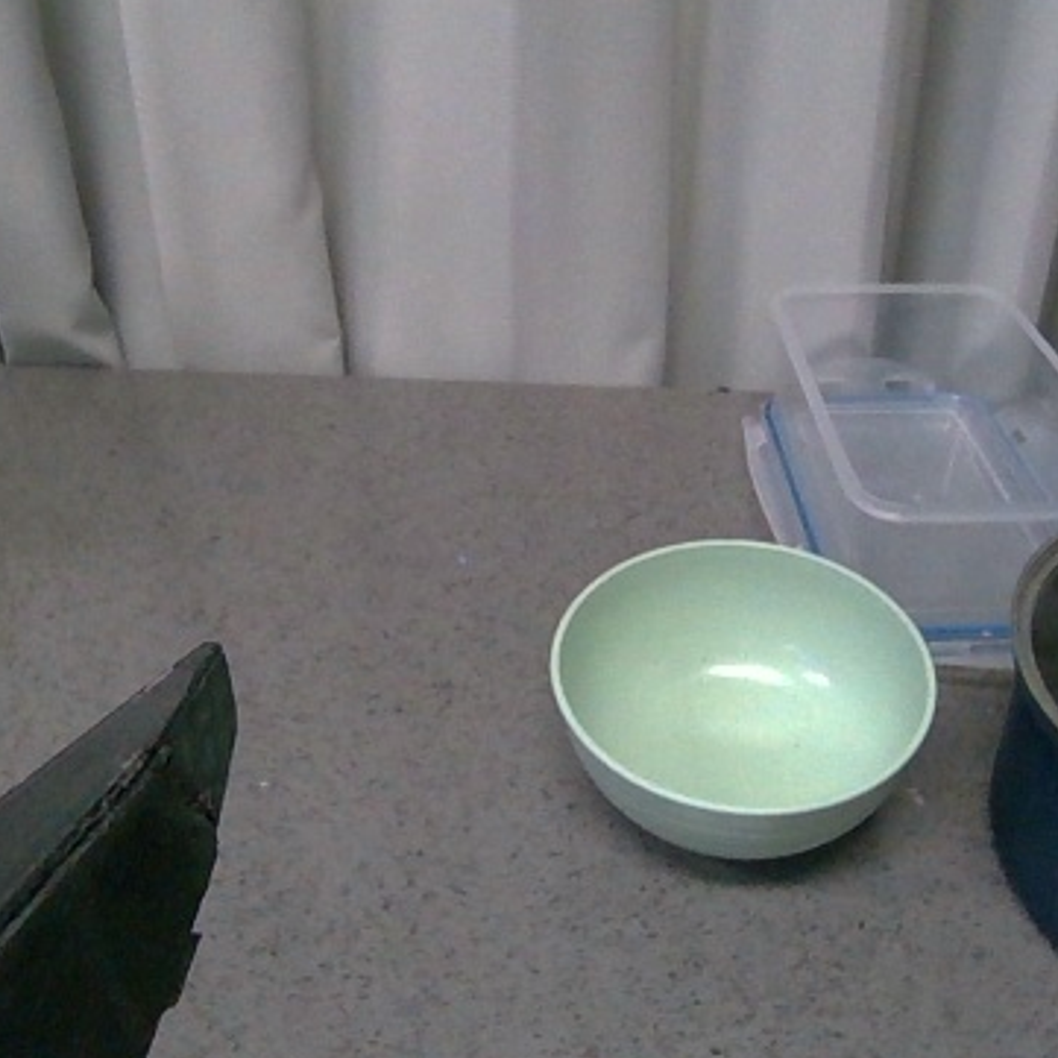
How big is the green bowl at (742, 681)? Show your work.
Real size ≈ 13.1 cm
Edge pixels: (558, 700), (933, 700)
Size in the image = 933 - 558 = 375 px
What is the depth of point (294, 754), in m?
0.454
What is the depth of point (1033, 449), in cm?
60.7
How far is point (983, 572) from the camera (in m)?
0.490
